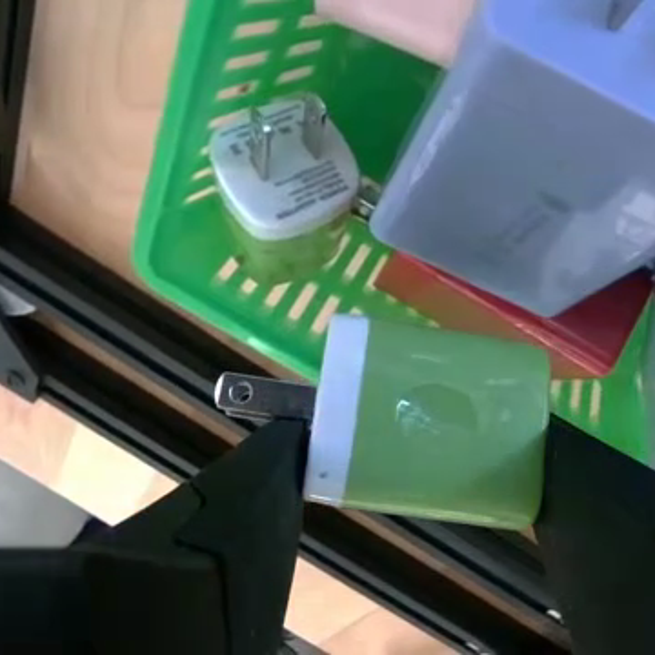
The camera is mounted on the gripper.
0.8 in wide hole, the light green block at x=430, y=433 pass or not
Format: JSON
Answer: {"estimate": false}
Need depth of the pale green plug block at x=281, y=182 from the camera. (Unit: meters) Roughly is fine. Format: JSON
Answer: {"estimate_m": 0.13}
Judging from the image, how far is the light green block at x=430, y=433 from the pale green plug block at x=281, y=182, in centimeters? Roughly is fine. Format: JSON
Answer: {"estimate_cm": 7}
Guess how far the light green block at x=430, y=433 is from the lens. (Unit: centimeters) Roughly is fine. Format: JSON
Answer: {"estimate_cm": 9}
